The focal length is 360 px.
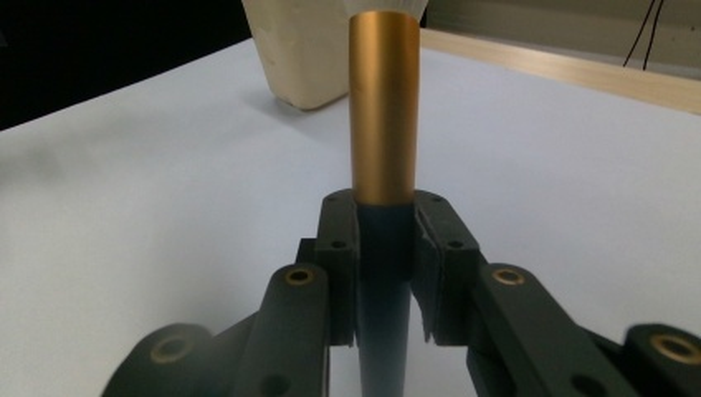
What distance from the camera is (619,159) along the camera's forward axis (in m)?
0.239

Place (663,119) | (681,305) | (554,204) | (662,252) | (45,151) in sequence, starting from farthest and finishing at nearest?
(45,151) > (663,119) > (554,204) > (662,252) > (681,305)

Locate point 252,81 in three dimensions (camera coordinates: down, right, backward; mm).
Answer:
(-142, -119, -438)

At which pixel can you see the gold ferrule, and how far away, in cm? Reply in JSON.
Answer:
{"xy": [381, 106], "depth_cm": 7.4}

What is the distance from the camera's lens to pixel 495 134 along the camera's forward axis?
0.281 metres

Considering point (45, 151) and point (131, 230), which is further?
point (45, 151)

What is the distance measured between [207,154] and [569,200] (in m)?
0.289

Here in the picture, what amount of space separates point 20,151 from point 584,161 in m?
0.550

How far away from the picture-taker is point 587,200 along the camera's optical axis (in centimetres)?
21.7

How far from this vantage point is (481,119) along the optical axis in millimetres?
300

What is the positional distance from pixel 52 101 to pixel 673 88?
88.8 centimetres

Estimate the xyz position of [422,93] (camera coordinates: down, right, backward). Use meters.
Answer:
(-0.102, 0.071, -0.350)

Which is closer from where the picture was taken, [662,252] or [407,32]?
[407,32]

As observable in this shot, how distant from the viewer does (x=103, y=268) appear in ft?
0.786

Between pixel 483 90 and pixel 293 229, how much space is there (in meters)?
0.224

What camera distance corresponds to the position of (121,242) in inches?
10.09

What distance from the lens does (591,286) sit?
17.6 cm

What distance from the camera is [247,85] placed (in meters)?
0.432
